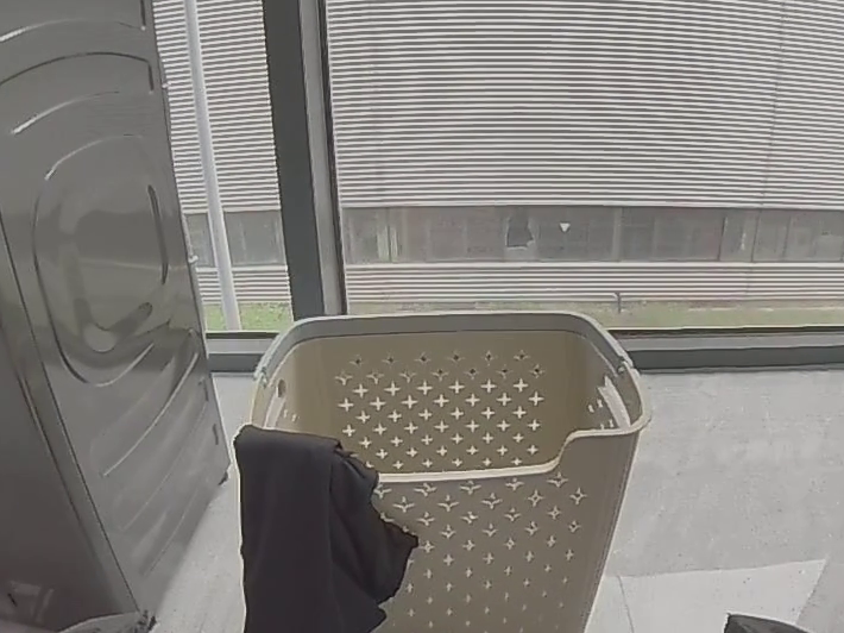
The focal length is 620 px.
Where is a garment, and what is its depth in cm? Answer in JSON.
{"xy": [327, 556], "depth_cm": 49.8}
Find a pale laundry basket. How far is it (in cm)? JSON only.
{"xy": [493, 428], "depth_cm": 78.5}
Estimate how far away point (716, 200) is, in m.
1.193
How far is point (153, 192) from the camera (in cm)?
74.2
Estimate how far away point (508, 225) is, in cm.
123.5
